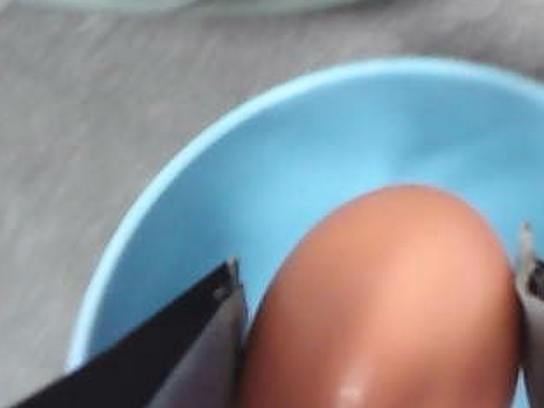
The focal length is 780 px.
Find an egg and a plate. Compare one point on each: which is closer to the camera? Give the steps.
Egg: at (381, 349), depth ~ 10.1 cm
Plate: at (482, 132), depth ~ 16.4 cm
Comparison: 10.1 < 16.4
Answer: egg
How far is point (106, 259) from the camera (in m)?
0.144
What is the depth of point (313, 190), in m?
0.175
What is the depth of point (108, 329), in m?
0.146
